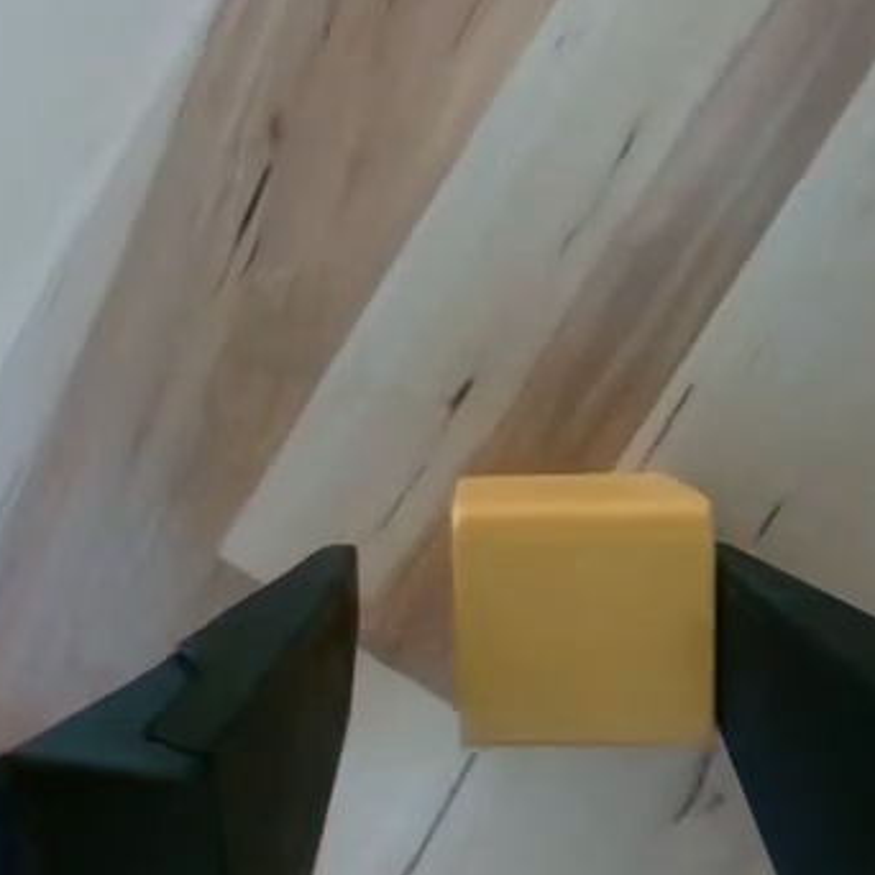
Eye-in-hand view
[request] What's the left-right, up-down, front-back correction to get the jaws on the block in meters?
[reply] right: 0.005, up: 0.010, back: 0.008
